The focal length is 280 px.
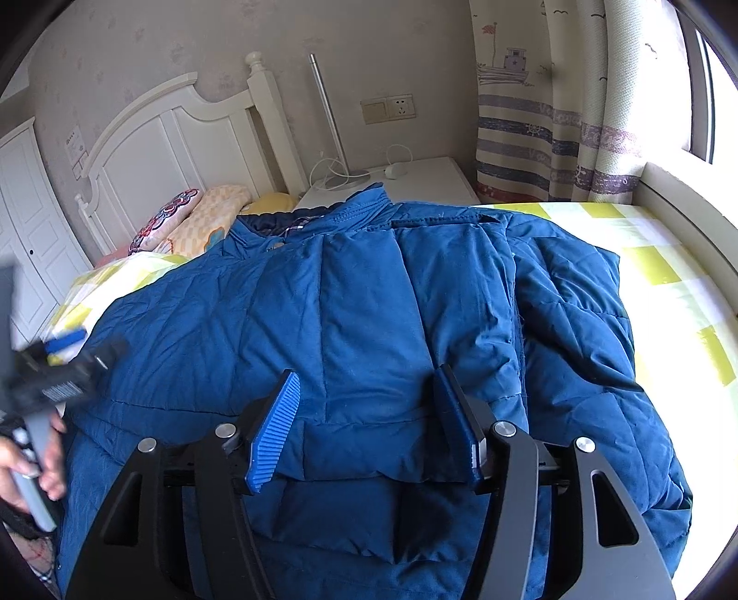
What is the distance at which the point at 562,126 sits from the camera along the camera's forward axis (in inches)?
13.61

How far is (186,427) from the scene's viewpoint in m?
0.11

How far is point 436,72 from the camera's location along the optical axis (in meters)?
0.66

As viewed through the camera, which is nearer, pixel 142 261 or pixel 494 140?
pixel 142 261

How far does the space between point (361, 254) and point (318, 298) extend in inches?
1.33

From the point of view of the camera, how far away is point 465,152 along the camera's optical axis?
2.757 feet

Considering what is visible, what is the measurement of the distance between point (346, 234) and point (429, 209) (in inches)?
4.43

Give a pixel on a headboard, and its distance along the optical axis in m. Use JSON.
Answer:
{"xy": [175, 134], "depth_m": 0.785}

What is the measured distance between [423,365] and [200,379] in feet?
0.37

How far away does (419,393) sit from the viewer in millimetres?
104

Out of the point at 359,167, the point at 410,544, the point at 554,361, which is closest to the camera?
the point at 410,544

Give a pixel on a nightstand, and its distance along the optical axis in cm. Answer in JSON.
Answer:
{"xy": [415, 180], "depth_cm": 73.9}

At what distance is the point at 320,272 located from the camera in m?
0.15

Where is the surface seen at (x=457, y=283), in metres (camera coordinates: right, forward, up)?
(0.039, 0.123, 0.010)

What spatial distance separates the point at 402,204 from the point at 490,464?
0.821 feet

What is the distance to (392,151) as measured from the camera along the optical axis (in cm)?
87.1

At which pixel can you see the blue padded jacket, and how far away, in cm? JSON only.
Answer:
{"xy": [369, 305], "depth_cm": 12.8}

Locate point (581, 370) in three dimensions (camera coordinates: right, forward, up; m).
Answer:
(0.091, 0.096, -0.028)

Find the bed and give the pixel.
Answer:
(655, 263)

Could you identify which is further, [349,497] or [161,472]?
[349,497]

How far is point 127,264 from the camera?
374 mm

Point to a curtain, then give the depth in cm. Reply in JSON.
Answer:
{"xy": [554, 102], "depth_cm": 33.0}
